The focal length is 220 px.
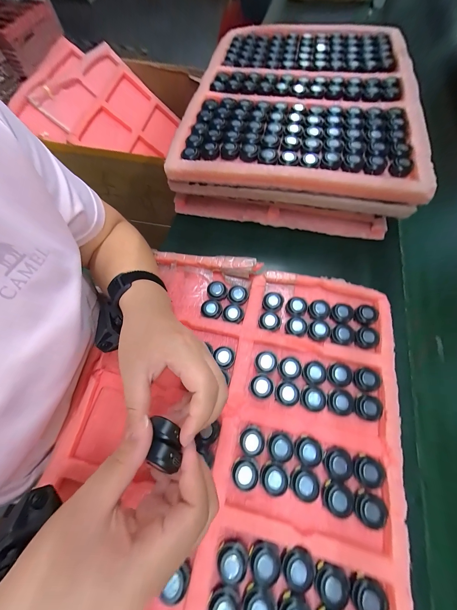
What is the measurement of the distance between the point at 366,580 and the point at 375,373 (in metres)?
0.19

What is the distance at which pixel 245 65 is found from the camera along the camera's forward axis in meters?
0.47

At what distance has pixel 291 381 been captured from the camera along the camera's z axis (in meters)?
0.27

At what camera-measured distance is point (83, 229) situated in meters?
0.25

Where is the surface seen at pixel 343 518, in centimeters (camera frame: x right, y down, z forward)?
(11.5, 21.2, 21.7)

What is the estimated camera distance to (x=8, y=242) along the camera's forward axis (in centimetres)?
17.4

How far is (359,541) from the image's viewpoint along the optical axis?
21.4 cm

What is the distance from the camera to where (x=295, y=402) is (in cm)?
26.1

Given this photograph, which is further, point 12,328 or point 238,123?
point 238,123

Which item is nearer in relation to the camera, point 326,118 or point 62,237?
point 62,237

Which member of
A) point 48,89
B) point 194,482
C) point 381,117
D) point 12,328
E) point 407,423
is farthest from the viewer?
point 48,89

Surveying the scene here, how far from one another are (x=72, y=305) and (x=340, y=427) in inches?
12.84

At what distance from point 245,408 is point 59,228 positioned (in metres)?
0.28

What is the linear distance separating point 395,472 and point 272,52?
0.80m

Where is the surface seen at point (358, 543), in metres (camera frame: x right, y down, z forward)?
(0.126, 0.232, 0.213)

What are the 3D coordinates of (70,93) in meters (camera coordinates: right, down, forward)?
(-0.501, -0.672, 0.694)

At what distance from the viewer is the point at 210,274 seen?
33.9 cm

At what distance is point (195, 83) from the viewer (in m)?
0.80

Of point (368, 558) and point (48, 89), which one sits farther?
point (48, 89)

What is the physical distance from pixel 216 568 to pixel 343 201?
1.512ft

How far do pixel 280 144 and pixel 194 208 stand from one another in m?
0.18

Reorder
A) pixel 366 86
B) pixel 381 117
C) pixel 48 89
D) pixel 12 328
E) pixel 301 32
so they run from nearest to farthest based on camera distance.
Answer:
pixel 12 328 → pixel 381 117 → pixel 366 86 → pixel 301 32 → pixel 48 89

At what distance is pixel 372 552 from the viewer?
0.685 ft
